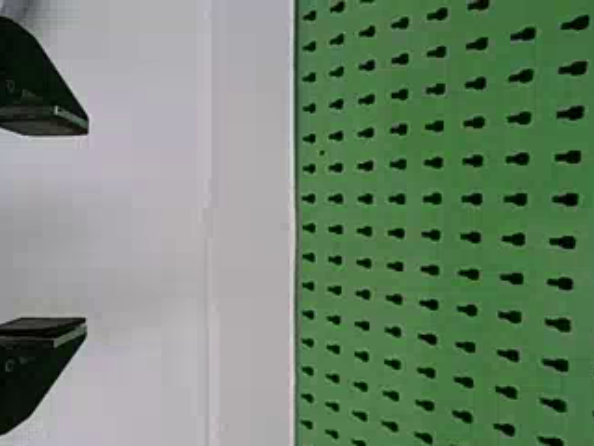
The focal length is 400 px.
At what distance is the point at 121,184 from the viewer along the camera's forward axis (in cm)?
41.0

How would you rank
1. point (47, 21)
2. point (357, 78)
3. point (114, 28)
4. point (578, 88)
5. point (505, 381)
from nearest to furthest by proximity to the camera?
point (47, 21)
point (114, 28)
point (578, 88)
point (505, 381)
point (357, 78)

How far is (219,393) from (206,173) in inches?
12.03

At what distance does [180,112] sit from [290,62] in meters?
0.263

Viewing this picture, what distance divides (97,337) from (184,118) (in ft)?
0.885

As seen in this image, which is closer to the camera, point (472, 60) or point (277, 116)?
point (472, 60)

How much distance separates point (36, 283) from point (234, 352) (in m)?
0.309

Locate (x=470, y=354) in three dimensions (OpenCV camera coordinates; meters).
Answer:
(0.232, 0.177, 0.560)

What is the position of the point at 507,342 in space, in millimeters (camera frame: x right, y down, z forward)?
(268, 154, 535)

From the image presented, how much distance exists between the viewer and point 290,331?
2.297 ft

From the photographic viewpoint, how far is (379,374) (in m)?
0.629

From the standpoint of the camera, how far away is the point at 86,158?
1.234 ft

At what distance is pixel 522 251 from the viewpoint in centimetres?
52.2

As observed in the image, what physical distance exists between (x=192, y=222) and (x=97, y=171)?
13.9 cm

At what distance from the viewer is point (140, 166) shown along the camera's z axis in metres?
0.428

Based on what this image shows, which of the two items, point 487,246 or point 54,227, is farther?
point 487,246

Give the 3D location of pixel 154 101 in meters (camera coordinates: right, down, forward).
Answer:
(-0.162, -0.138, 0.442)

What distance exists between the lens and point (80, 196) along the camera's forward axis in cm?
37.2

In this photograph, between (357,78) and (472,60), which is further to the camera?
(357,78)

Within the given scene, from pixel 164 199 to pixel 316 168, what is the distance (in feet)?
0.953

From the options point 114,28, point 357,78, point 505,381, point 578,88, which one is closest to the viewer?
point 114,28

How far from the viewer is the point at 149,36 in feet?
1.419

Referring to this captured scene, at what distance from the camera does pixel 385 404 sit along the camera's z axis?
2.054 feet
